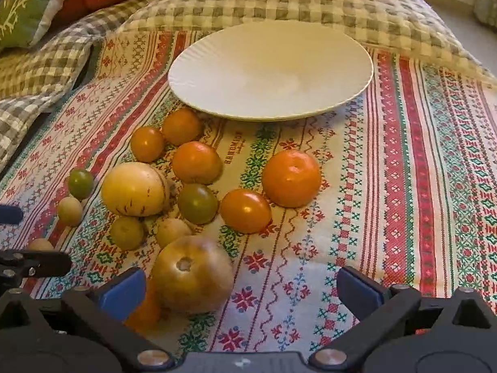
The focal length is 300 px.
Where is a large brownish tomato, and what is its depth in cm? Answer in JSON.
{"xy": [193, 274], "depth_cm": 16.9}
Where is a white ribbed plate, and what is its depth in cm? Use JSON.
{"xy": [345, 58], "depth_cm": 29.4}
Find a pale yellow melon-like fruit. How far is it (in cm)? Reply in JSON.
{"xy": [133, 189], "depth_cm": 21.0}
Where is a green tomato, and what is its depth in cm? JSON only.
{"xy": [81, 182], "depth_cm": 25.7}
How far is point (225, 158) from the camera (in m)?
0.272
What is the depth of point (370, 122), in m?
0.279
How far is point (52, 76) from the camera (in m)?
0.380
